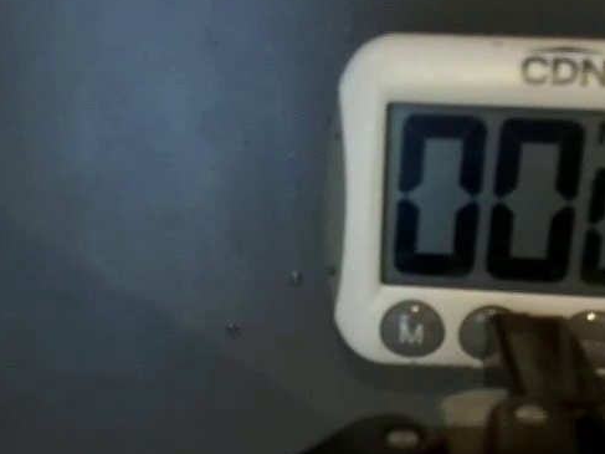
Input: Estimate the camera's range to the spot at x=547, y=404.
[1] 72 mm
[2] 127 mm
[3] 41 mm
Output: [2] 127 mm
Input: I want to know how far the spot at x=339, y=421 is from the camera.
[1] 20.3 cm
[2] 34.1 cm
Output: [1] 20.3 cm
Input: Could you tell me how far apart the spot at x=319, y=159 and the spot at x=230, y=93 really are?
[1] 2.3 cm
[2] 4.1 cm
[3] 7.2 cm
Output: [1] 2.3 cm
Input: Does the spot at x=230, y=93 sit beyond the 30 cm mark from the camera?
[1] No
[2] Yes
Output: [1] No
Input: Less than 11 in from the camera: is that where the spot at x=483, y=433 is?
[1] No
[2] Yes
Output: [2] Yes
